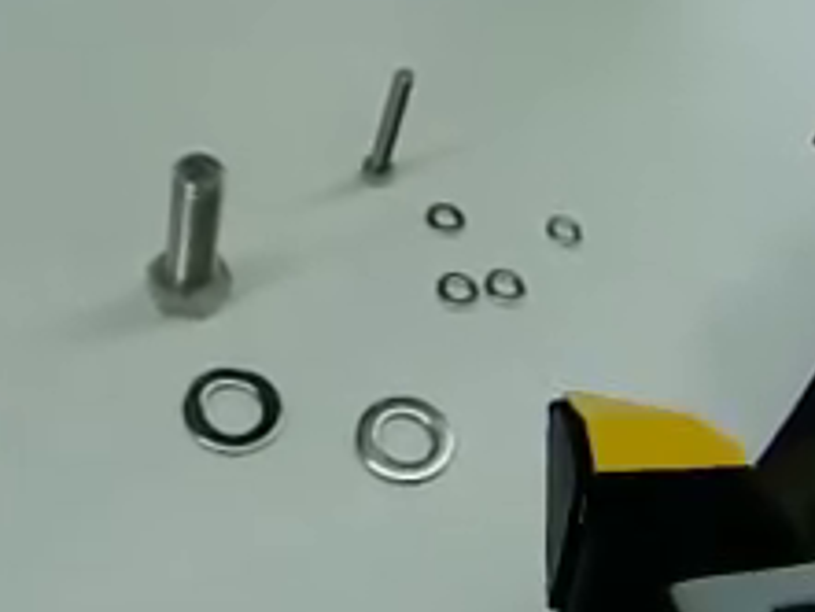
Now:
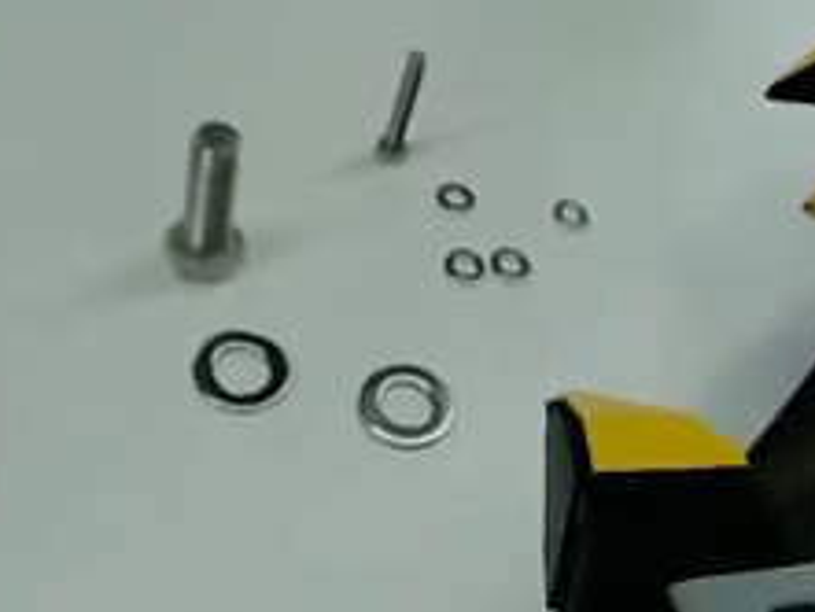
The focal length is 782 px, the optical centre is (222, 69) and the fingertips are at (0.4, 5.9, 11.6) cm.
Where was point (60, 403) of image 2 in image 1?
[46, 445]
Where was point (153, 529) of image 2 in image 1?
[147, 575]
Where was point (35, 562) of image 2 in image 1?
[28, 607]
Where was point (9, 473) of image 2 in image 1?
[0, 512]
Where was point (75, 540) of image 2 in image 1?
[68, 586]
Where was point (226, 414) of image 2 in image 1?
[218, 455]
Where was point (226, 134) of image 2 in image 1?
[210, 166]
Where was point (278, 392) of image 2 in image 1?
[271, 431]
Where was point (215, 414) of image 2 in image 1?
[207, 455]
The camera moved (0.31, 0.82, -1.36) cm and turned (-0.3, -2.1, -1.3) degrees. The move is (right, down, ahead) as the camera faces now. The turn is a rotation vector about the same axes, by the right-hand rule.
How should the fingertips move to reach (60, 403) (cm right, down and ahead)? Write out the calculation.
In image 1: (46, 445)
Lens distortion: too large to triangulate
Estimated depth ≈ 26.0 cm
Right of the camera ≈ -5.9 cm
Down from the camera ≈ 12.1 cm
Offset = (right, down, depth) - fingertips = (-5.9, 12.1, 26.0) - (0.4, 5.9, 11.6) = (-6.3, 6.2, 14.4) cm
Between the fingers? no
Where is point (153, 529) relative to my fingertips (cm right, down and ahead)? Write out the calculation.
In image 1: (147, 575)
Lens distortion: too large to triangulate
Estimated depth ≈ 22.4 cm
Right of the camera ≈ -2.3 cm
Down from the camera ≈ 15.1 cm
Offset = (right, down, depth) - fingertips = (-2.3, 15.1, 22.4) - (0.4, 5.9, 11.6) = (-2.7, 9.2, 10.8) cm
Between the fingers? no
